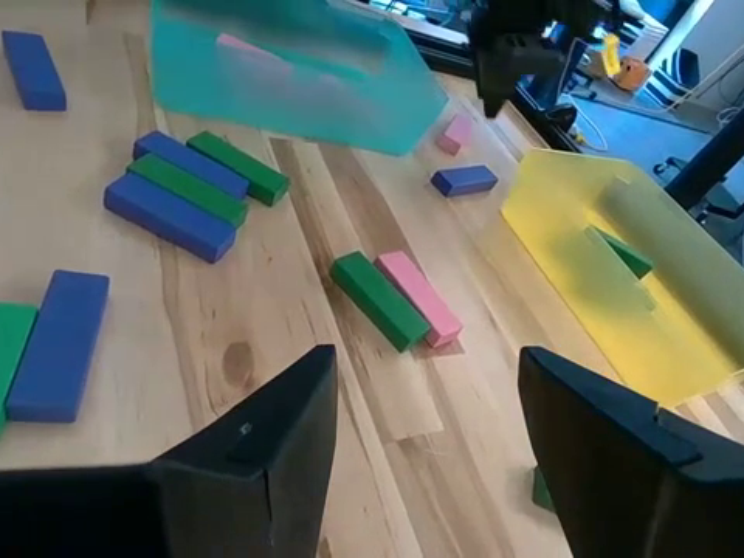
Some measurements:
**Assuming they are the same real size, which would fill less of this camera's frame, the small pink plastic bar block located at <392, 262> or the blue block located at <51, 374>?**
the small pink plastic bar block

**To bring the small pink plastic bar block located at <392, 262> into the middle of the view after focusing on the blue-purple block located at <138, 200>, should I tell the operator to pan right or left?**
right

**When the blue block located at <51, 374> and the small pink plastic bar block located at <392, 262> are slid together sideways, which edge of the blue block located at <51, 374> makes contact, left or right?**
right

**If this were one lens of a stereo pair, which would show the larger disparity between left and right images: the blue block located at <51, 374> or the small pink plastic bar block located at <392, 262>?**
the blue block

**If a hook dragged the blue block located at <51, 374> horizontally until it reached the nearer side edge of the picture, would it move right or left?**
left

